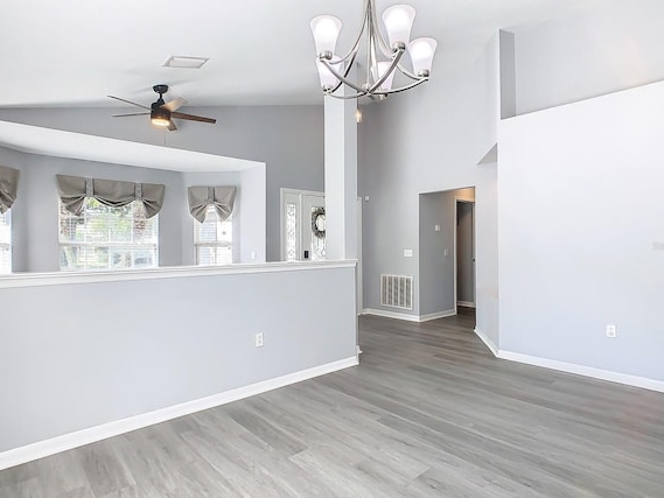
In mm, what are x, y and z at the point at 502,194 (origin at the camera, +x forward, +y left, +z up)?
(4427, -1810, 584)

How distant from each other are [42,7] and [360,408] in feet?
11.0

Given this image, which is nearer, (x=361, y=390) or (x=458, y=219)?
(x=361, y=390)

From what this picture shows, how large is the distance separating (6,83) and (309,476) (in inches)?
156

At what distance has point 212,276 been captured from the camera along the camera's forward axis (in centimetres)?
313

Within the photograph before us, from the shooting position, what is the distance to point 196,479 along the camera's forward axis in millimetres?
2139

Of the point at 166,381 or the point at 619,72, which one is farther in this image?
the point at 619,72

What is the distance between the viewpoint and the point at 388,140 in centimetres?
666

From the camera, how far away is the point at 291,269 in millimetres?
3647

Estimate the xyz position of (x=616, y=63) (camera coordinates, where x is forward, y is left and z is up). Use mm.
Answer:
(3806, -2593, 1692)

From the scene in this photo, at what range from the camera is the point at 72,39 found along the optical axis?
2940 millimetres

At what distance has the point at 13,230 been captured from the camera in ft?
17.4

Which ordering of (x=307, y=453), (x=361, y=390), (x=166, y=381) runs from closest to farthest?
(x=307, y=453) < (x=166, y=381) < (x=361, y=390)

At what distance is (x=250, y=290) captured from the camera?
3360mm

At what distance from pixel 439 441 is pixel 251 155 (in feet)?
15.4

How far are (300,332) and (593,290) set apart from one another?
2674 mm

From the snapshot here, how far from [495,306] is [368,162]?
3.33m

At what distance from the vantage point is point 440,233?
669cm

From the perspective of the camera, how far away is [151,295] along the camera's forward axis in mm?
2814

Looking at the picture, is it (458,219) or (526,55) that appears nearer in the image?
(526,55)

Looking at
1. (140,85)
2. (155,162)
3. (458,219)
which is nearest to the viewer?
(140,85)

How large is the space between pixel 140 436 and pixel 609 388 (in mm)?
3624

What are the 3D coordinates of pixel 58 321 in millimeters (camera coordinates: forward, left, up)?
(2443, 1637, -433)
